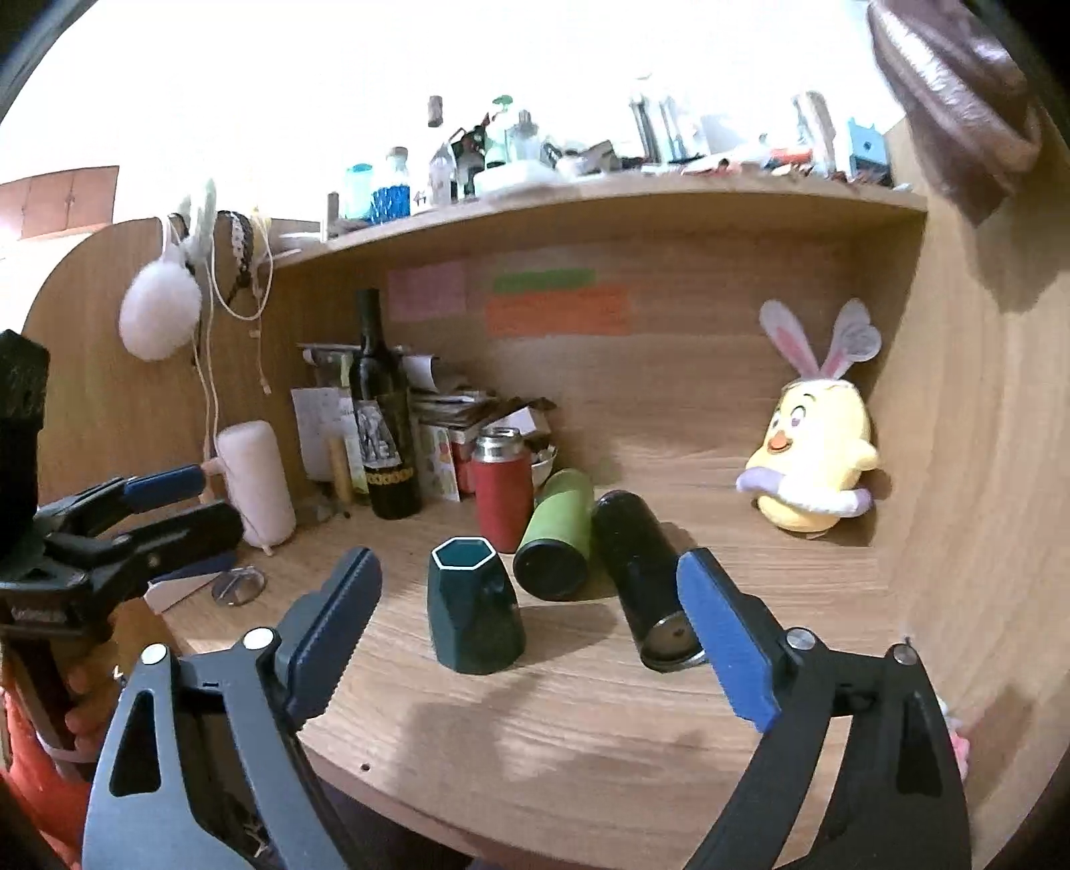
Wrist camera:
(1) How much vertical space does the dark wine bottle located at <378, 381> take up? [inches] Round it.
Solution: ~10 in
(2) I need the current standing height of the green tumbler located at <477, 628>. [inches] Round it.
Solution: ~3 in
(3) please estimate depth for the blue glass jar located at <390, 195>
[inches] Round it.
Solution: ~15 in
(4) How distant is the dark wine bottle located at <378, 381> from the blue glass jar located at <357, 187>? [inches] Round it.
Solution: ~12 in
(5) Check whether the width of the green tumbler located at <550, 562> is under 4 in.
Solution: yes
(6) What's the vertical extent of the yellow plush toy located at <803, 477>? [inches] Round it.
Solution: ~10 in
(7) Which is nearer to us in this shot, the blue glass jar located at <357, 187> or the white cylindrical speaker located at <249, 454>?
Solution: the white cylindrical speaker
